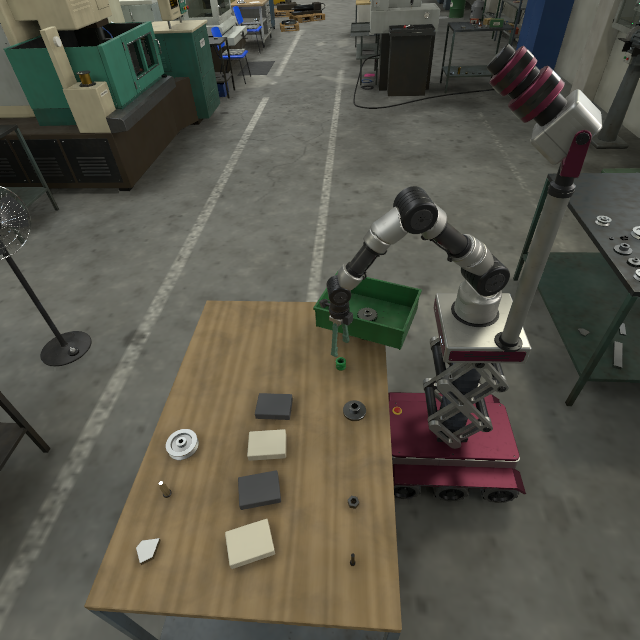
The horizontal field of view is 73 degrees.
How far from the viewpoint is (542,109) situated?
0.94 meters

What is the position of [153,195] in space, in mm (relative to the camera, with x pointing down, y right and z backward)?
(-1339, -1791, -4620)

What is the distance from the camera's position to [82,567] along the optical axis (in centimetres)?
194.4

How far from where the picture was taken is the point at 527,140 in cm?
531.5

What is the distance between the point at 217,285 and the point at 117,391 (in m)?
1.13

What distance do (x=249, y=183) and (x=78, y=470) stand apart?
3.40m

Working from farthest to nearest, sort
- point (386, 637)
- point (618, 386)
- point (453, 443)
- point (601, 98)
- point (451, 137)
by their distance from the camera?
1. point (601, 98)
2. point (451, 137)
3. point (618, 386)
4. point (453, 443)
5. point (386, 637)

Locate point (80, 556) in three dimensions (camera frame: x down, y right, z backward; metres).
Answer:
(1.089, -1.103, -1.978)

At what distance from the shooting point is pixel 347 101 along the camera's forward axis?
6.72 meters

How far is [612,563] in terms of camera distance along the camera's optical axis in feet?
6.14

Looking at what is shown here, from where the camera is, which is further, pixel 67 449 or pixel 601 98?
pixel 601 98

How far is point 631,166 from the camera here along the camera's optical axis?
184.21 inches

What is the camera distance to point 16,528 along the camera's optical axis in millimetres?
2083

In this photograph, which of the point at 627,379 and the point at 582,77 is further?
the point at 582,77

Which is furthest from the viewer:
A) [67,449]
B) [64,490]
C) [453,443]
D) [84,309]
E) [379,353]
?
[84,309]

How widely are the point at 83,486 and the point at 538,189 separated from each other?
15.169ft

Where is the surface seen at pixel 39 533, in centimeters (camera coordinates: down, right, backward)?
(102.4, -134.6, -206.1)

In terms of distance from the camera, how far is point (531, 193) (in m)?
4.33

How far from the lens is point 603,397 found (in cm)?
250.3

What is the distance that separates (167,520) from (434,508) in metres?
1.34

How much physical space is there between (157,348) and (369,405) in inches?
75.87

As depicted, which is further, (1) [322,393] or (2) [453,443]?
(2) [453,443]

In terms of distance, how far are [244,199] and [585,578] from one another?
4.03m
